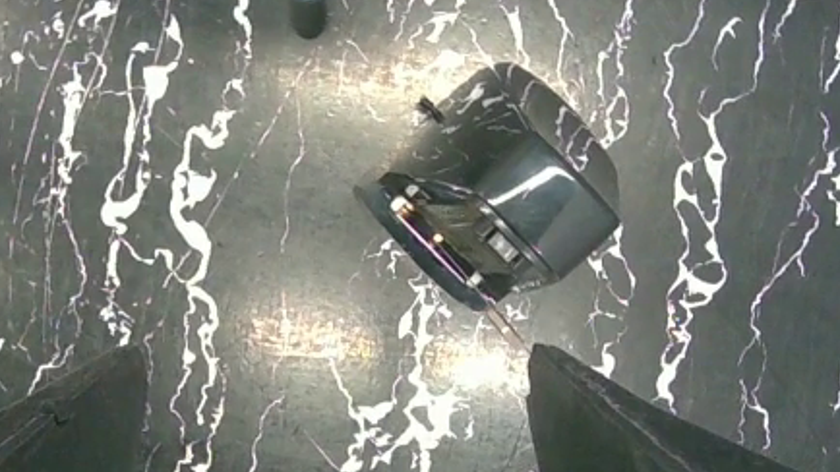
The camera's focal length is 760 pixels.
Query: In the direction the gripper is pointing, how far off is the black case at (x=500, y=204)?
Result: That'd be 10.1 cm.
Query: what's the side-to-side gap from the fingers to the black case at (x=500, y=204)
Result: Estimate: 5.5 cm right.
